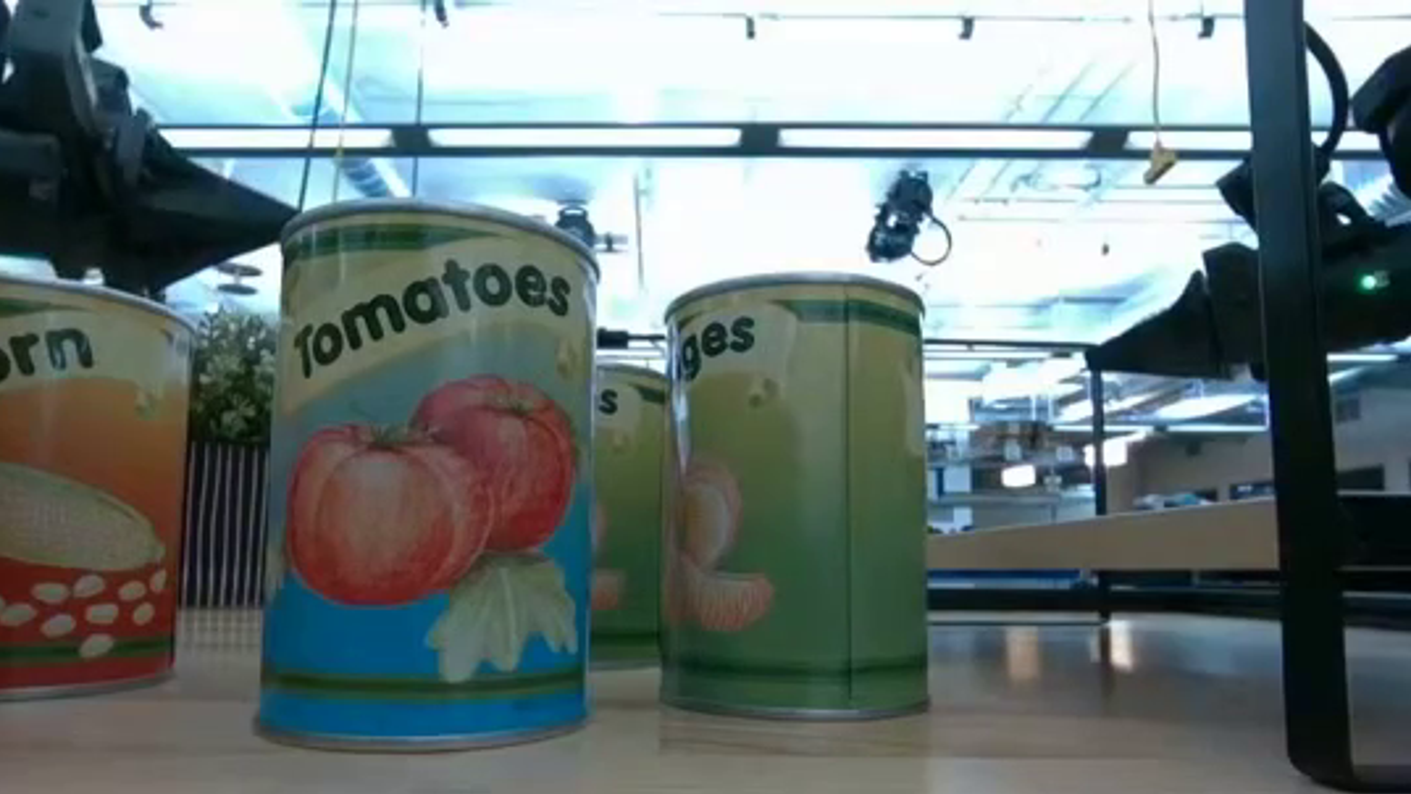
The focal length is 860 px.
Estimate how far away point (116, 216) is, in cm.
40.3
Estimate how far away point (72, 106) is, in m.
0.33
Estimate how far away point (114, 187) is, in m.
0.38
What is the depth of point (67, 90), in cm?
32.1
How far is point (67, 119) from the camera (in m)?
0.33
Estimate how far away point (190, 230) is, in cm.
39.5
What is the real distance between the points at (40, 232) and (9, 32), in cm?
9.0
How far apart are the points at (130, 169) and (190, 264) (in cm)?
5.3
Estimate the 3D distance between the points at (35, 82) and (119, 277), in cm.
11.1
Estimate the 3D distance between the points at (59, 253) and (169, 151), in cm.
6.7
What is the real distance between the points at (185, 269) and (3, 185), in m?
0.07
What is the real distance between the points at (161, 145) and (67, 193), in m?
0.05
